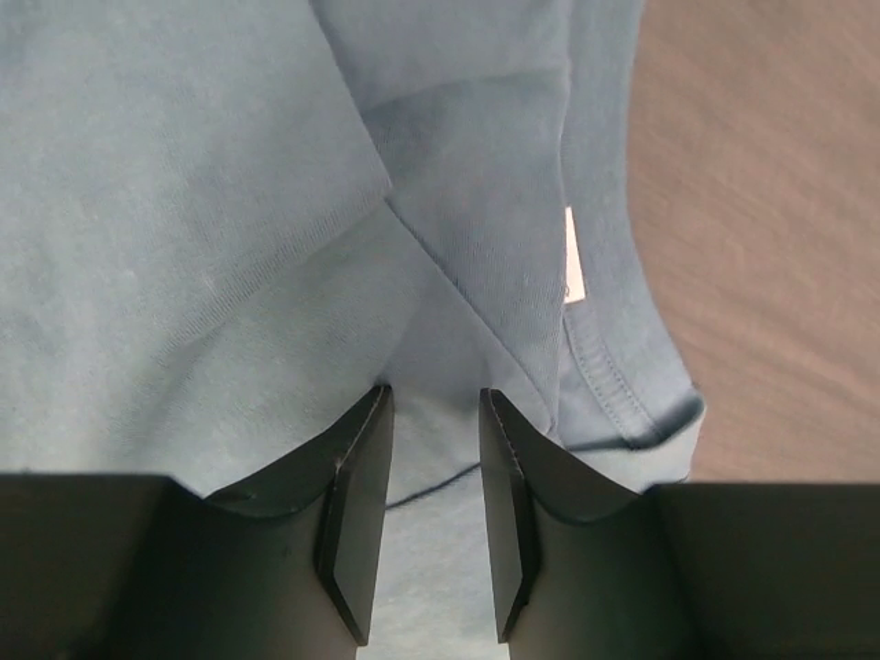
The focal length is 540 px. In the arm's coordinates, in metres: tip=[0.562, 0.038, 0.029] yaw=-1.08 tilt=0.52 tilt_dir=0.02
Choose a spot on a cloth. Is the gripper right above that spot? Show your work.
Cloth: pixel (277, 206)
Spot straight below the gripper: (431, 393)
Offset right in the image ≈ -0.036 m
Offset up in the image ≈ 0.052 m
Image right, in the arm's axes = (cos(yaw), sin(yaw)) = (cos(-1.08), sin(-1.08)) = (0.471, -0.882)
Image up, in the arm's axes = (-sin(yaw), cos(yaw)) = (0.882, 0.471)
Move = offset right × image right + offset up × image up = -0.036 × (0.471, -0.882) + 0.052 × (0.882, 0.471) = (0.029, 0.056) m
Target = tip + move = (0.562, 0.038) + (0.029, 0.056) = (0.591, 0.094) m
Distance to move = √(0.029² + 0.056²) = 0.063 m
Lined up (within 0.02 m)? 0.063 ≥ 0.02, so no
